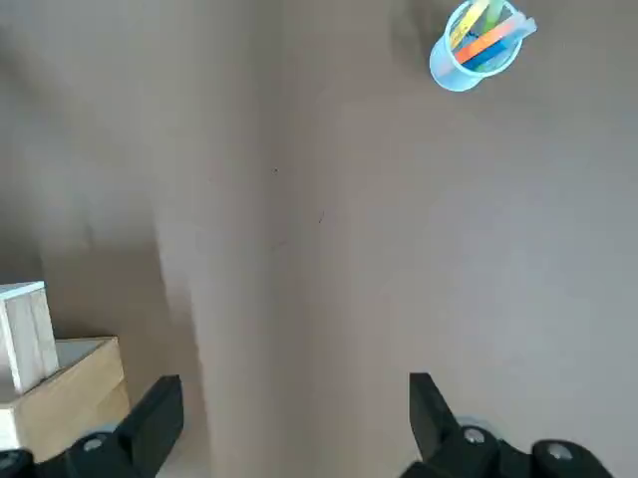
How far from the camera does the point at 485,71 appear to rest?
476 mm

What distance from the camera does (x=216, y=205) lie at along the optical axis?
595 mm

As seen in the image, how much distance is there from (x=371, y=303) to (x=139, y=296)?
0.38 meters

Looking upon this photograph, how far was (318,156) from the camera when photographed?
57.7 cm

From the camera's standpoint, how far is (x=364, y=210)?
1.923 feet

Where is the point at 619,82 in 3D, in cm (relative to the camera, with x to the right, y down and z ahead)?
(42.3, -22.4, 54.2)

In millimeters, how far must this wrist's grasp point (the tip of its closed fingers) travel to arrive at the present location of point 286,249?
449

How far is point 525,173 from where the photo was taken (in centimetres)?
56.7

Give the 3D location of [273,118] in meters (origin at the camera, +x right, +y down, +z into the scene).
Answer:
(-0.069, -0.182, 0.570)

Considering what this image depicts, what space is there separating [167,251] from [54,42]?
1.148 feet

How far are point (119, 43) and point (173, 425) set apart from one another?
612mm

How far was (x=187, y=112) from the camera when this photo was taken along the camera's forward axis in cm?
57.4

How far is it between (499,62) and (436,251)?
10.58 inches

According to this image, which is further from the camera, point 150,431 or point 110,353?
point 110,353

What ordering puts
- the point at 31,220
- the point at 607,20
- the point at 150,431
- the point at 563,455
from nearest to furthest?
the point at 563,455, the point at 150,431, the point at 607,20, the point at 31,220

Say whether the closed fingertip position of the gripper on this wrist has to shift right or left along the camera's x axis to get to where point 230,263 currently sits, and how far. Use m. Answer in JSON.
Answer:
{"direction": "left", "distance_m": 0.132}

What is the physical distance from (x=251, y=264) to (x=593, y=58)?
0.58 meters

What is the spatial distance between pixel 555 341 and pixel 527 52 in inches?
17.22

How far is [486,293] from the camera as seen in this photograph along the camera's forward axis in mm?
598

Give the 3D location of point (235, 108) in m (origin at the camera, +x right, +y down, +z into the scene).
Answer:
(-0.125, -0.197, 0.570)

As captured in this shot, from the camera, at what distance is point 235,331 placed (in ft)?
2.05

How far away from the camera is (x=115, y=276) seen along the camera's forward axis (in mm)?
621

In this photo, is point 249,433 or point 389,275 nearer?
point 389,275

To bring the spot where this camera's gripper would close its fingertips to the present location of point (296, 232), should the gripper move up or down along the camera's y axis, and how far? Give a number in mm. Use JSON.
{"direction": "up", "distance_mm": 67}

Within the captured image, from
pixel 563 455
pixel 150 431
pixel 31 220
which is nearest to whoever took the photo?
pixel 563 455

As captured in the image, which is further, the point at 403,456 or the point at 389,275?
the point at 403,456

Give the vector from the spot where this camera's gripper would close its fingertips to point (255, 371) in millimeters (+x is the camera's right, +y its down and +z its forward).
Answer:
(-98, 162, 480)
